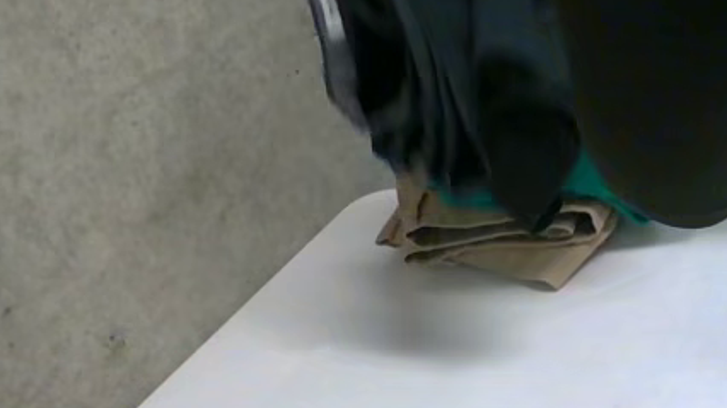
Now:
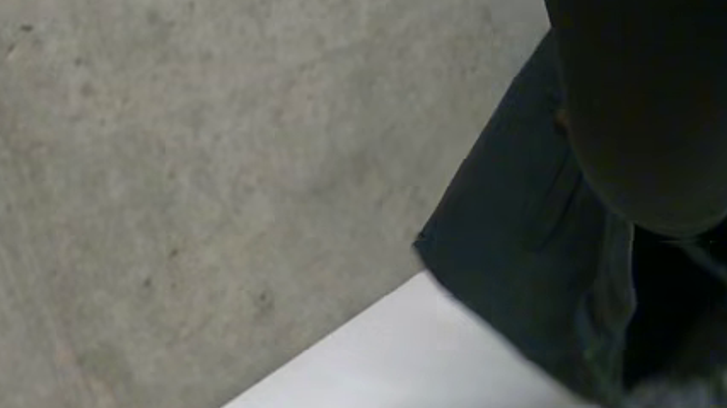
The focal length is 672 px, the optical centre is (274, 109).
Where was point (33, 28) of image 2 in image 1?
out of view
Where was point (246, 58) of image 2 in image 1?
[61, 94]
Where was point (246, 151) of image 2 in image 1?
[74, 189]
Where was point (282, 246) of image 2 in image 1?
[126, 280]
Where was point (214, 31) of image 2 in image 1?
[21, 71]
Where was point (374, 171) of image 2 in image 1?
[212, 187]
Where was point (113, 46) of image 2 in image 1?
out of view
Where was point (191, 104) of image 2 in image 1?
[6, 151]
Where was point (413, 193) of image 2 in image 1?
[254, 202]
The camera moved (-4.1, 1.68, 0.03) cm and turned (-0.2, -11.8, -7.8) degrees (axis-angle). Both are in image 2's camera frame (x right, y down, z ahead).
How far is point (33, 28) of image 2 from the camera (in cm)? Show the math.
Match in image 1: out of view, so can't triangulate
Depth ≈ 62.1 cm
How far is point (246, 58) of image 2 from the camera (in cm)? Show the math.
Match in image 1: (61, 94)
Lens distortion: small
Corrected for the turn = (61, 94) rotated by (0.2, 11.8, 7.8) degrees = (209, 74)
Parallax in x = 209 − 246 = -37 px
Pixels from centre = 209 − 274 = -65 px
Depth = (focal length × move right − pixels from centre × move ahead) / parallax = (672 × (-4.1) − (-65) × 0.03) / (-37) = (-2755.2 − (-1.95)) / (-37) = -2753.25 / (-37) = 74.4 cm
